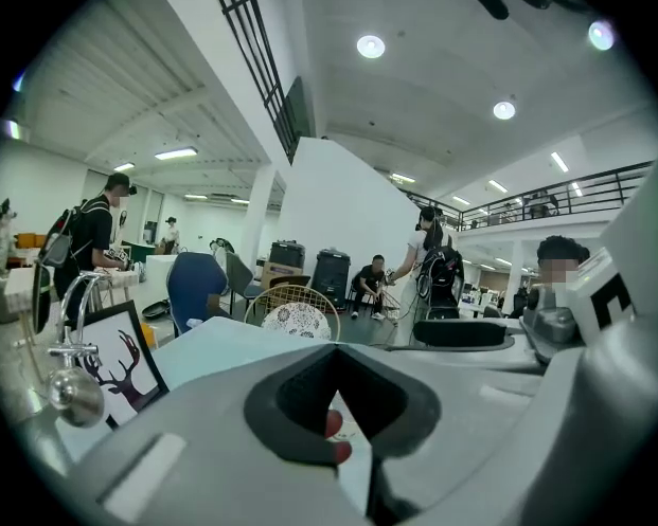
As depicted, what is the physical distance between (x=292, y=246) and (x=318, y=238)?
761 mm

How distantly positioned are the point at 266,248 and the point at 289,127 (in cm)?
354.3

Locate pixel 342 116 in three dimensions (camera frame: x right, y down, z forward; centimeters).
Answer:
(40.5, -469.7, 407.9)

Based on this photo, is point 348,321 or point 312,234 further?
point 312,234

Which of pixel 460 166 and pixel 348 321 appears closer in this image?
pixel 348 321

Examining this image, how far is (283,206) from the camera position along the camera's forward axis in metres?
3.23

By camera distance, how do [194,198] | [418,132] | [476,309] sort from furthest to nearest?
[194,198] > [418,132] > [476,309]

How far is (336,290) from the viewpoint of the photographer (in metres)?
2.63

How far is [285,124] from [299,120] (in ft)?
7.95

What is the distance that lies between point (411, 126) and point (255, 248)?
5547 millimetres

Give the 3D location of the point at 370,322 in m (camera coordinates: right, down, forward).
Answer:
(0.684, 0.990, 2.517)

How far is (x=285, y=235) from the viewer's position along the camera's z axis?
321.4 centimetres

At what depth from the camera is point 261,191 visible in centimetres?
239.5

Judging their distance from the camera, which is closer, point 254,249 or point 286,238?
point 254,249

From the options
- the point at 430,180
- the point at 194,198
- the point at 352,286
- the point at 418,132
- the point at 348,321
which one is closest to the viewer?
the point at 348,321

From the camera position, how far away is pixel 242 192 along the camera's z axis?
428.5cm

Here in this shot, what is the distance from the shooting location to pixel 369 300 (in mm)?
3140

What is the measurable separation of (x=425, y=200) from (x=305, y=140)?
423.9 cm

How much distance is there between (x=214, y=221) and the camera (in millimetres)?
4420

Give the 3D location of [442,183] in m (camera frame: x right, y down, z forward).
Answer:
(4.650, -3.315, 5.367)

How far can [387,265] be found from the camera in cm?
326.6

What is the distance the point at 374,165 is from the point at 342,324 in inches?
249.28

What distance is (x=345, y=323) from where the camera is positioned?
2.35 m
